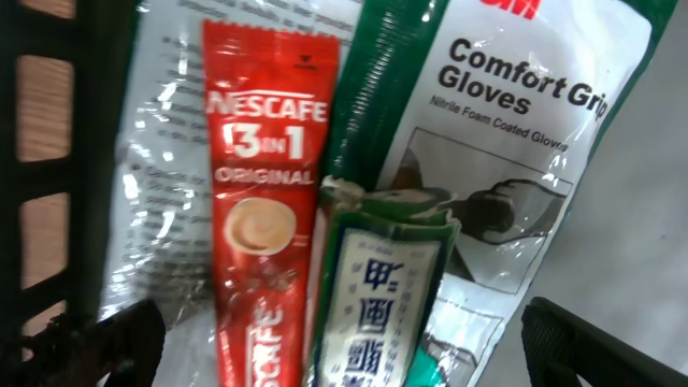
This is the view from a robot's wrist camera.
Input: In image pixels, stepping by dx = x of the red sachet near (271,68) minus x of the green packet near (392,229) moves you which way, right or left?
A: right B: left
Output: B
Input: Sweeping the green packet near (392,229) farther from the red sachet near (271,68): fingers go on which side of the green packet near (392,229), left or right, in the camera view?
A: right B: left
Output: B
